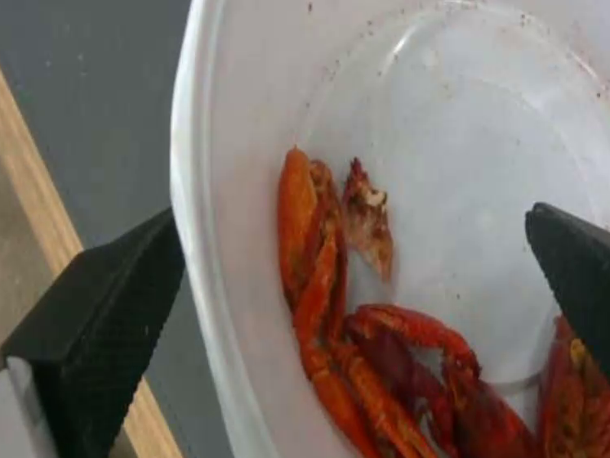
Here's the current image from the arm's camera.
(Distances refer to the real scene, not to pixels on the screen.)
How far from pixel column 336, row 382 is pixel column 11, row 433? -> Estimated: 10.9 centimetres.
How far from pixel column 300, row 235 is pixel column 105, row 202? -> Estimated: 8.8 centimetres.
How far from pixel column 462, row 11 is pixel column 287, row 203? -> Estimated: 12.6 centimetres.
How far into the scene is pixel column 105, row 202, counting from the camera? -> It's 17.8 centimetres away.
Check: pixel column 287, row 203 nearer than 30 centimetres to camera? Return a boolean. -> true
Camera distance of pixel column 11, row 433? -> 6.2 centimetres.
